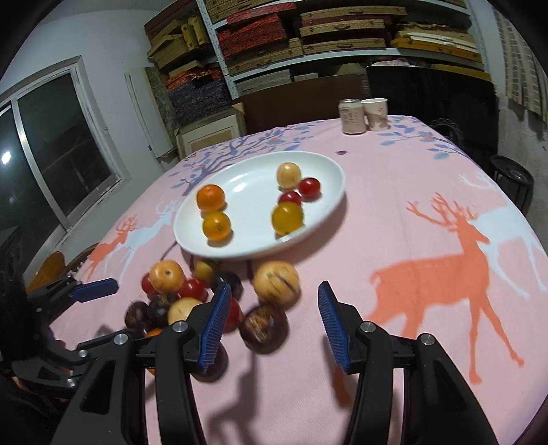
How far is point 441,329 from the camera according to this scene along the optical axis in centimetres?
11.6

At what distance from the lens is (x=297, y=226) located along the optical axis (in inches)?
8.83

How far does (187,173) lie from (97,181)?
111.5cm

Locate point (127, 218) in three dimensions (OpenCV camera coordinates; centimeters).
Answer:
(-37.7, -3.7, 44.1)

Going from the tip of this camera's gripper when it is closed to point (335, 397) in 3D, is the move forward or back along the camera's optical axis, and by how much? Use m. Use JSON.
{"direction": "back", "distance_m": 0.019}

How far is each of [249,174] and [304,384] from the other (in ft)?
1.16

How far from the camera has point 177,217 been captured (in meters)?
0.30

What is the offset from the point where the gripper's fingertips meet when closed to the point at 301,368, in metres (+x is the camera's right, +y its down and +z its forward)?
(0.019, 0.066, 0.007)

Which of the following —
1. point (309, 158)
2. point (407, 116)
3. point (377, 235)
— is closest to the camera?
point (377, 235)

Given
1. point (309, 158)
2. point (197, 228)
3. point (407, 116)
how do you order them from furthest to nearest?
point (407, 116)
point (309, 158)
point (197, 228)

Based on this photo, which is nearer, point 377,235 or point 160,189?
point 377,235

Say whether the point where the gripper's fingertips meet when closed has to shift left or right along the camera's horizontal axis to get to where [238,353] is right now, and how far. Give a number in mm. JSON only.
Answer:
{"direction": "left", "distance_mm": 33}

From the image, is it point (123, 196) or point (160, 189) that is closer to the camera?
point (160, 189)

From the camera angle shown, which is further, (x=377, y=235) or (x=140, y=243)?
(x=140, y=243)

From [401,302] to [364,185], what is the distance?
0.650 ft

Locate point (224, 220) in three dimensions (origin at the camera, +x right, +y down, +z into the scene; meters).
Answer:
(-0.065, -0.016, 0.264)

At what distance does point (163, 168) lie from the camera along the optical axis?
1.51m

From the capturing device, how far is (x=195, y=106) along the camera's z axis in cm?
143.6

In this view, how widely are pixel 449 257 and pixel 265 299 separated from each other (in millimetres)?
189

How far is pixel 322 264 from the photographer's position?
0.687 ft

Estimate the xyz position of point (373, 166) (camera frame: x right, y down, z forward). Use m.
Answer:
(0.172, -0.117, 0.328)

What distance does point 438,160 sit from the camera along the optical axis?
11.05 inches

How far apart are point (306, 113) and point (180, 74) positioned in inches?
44.79

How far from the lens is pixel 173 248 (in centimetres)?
30.5

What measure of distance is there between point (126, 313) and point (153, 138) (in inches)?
65.63

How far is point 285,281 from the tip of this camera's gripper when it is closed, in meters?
0.04

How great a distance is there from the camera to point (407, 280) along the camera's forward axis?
162 millimetres
